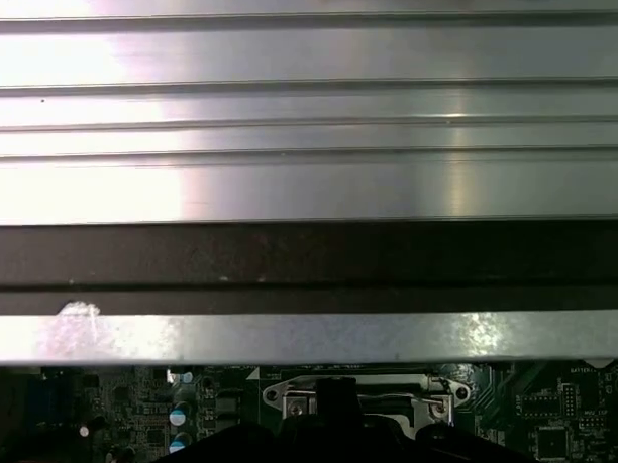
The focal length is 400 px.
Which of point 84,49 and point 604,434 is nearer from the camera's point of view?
point 604,434

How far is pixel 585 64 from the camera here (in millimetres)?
217

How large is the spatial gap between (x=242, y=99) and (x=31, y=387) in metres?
0.180

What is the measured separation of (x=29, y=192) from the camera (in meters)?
0.220

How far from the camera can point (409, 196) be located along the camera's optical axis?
224 millimetres

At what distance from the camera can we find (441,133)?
222 mm

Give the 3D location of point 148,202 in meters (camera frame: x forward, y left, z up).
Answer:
(0.222, 0.089, 0.016)

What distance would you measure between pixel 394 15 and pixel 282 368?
0.652 feet

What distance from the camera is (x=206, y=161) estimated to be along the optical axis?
22.4cm

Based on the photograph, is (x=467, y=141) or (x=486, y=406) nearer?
(x=486, y=406)

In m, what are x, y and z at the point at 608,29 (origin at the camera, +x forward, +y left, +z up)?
(0.218, -0.164, 0.111)

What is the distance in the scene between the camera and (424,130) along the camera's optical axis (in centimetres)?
22.2

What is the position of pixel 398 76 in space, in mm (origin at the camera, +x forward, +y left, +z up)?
(220, -49, 85)

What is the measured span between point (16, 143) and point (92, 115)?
0.045 metres

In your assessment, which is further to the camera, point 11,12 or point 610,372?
point 11,12

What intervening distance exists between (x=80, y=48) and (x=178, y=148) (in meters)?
0.079

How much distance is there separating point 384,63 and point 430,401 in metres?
0.179

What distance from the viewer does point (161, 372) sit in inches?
7.88

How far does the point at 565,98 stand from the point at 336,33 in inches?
5.14

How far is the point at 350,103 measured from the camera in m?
0.221

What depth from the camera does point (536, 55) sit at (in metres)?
0.218
